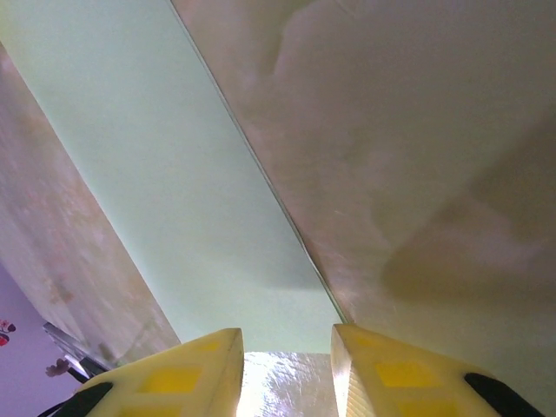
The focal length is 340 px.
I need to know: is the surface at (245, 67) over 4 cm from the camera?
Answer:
yes
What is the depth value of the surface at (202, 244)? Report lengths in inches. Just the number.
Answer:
4.8
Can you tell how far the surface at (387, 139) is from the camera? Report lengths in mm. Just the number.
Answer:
62
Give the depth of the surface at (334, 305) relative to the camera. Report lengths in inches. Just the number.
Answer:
3.7
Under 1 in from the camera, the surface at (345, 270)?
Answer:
no
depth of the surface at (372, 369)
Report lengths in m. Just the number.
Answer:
0.067
